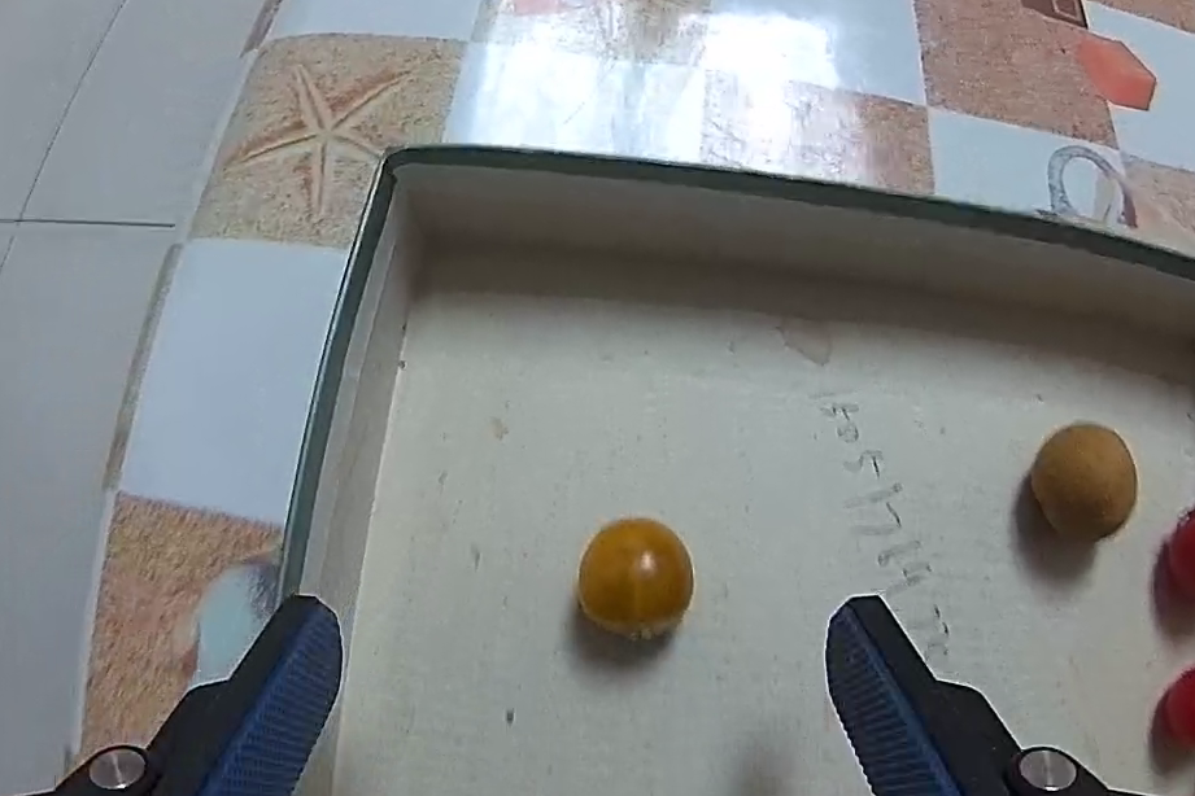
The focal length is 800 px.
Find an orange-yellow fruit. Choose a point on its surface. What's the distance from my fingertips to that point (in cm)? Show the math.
Where the fingertips would meet: pixel (580, 603), depth ≈ 13.1 cm
Orange-yellow fruit: pixel (636, 565), depth ≈ 14.0 cm
Ahead = object depth − fingertip depth = 14.0 − 13.1 = 0.9 cm
Right of the fingertips ≈ 1.0 cm
Down from the fingertips ≈ -0.4 cm
Distance = √(ahead² + right² + down²) = √(0.9² + 1.0² + (-0.4)²) = 1.4 cm
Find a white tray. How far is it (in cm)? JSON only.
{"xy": [823, 379], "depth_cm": 16.6}
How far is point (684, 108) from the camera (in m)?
0.194
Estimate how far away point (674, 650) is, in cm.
15.1
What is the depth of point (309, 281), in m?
0.178
